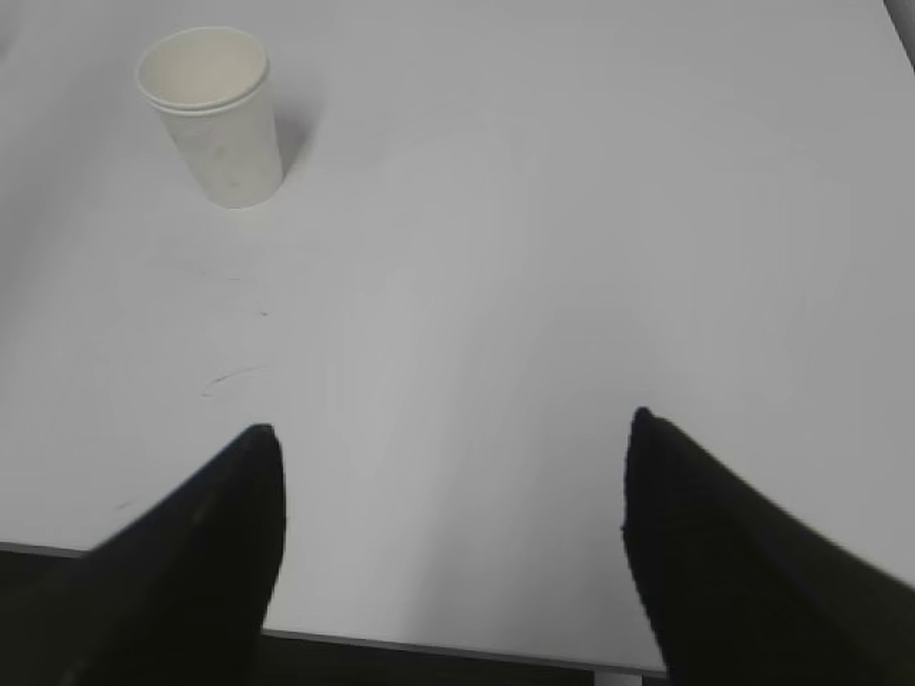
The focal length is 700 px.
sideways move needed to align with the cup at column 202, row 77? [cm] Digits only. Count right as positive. -14.6
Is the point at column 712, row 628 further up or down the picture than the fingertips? down
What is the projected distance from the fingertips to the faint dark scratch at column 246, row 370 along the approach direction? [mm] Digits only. 240
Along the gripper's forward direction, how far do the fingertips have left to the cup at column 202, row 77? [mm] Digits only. 356
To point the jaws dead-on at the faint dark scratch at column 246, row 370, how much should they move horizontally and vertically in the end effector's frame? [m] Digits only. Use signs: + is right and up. -0.109, -0.112
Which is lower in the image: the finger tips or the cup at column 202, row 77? the finger tips
